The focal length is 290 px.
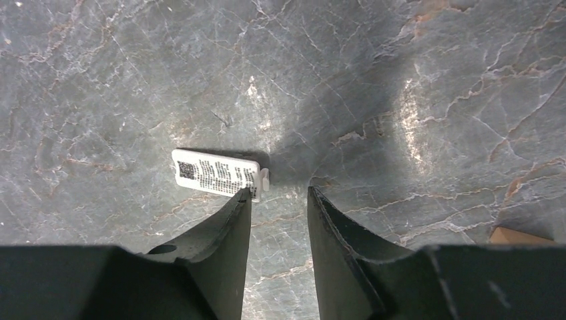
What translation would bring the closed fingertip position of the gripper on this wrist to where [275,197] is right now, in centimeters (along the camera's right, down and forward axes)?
(-0.2, 0.4, 1.3)

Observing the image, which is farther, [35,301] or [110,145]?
[110,145]

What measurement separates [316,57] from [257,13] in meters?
0.032

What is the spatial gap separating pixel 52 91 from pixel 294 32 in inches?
6.05

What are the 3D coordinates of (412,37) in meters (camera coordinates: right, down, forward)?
(0.053, -0.050, 0.115)

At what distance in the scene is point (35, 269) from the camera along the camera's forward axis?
3.3 centimetres

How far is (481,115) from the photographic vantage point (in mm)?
120

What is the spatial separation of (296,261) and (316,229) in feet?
0.243

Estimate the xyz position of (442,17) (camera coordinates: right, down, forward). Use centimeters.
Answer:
(6.2, -5.5, 11.0)

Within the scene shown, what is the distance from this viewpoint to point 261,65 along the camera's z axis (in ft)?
0.444

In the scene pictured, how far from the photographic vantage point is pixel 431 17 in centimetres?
11.1

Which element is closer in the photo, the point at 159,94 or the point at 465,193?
the point at 465,193

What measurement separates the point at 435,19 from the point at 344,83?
0.042m

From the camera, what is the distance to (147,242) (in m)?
0.206

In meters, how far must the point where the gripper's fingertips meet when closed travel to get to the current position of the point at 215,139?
0.046

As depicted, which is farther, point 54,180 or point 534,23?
point 54,180

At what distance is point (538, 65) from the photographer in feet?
0.354

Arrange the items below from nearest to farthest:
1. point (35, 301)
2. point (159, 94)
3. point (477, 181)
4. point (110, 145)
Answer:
point (35, 301) → point (477, 181) → point (159, 94) → point (110, 145)

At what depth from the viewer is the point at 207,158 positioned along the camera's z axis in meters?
0.161

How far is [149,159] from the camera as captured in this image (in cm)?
17.5

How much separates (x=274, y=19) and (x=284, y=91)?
0.031m

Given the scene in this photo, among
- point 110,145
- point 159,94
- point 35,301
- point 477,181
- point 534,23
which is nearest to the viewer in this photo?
point 35,301

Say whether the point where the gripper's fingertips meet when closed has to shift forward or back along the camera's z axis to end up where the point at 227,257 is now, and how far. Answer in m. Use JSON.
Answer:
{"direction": "back", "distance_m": 0.066}

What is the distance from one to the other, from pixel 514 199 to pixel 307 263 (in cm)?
11.1

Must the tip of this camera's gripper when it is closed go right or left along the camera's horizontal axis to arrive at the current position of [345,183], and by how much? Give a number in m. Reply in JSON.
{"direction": "right", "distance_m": 0.034}

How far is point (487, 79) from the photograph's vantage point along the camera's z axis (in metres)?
0.114

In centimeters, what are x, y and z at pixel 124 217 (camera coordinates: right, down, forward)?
(-11.0, 4.0, 20.2)
